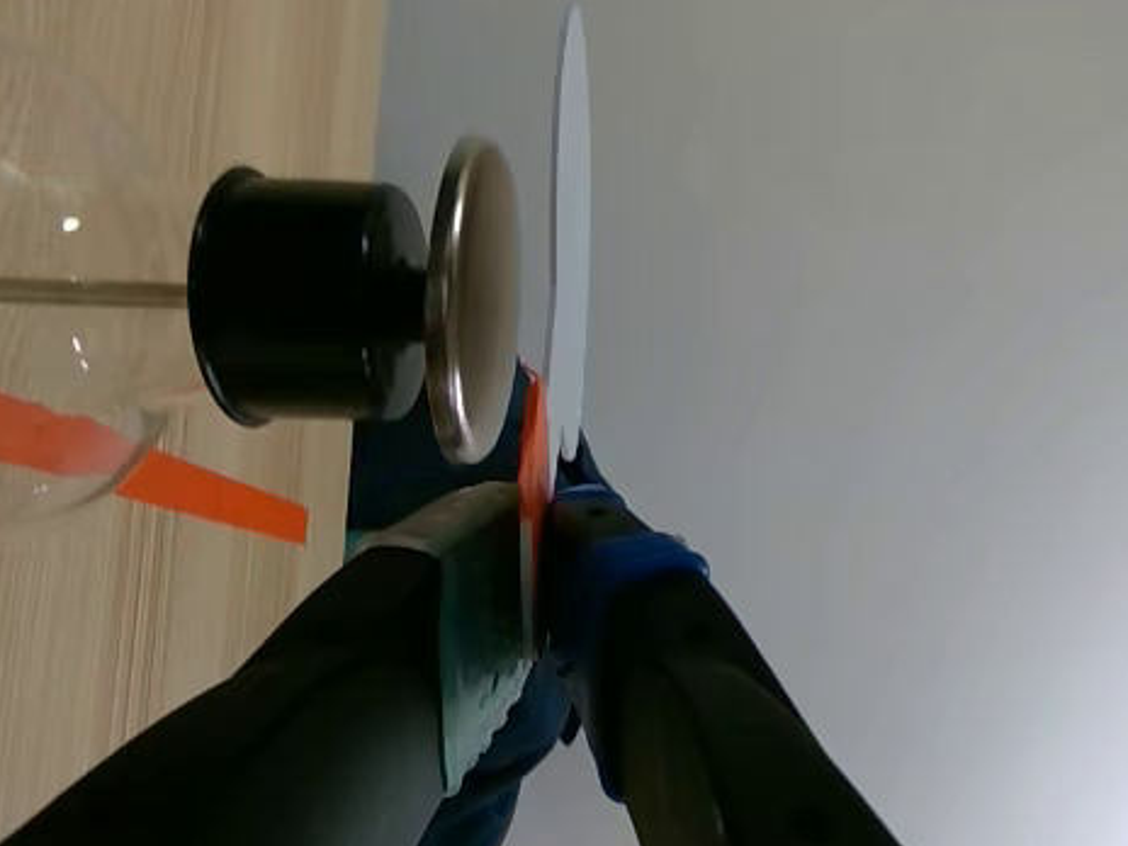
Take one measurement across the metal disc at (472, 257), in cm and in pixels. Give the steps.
Physical size: about 4.7 cm
Edge pixels: (472, 137), (472, 463)
Apparent size = 463 - 137 = 326 px
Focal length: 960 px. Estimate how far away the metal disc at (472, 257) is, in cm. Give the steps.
Distance = focal length * physical size / apparent size = 960 * 4.7 / 326 = 13.8 cm
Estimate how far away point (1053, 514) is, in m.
1.123
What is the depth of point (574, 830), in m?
1.551
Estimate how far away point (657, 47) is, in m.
0.857
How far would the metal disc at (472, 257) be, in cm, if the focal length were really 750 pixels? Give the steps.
Distance = focal length * physical size / apparent size = 750 * 4.7 / 326 = 10.8 cm
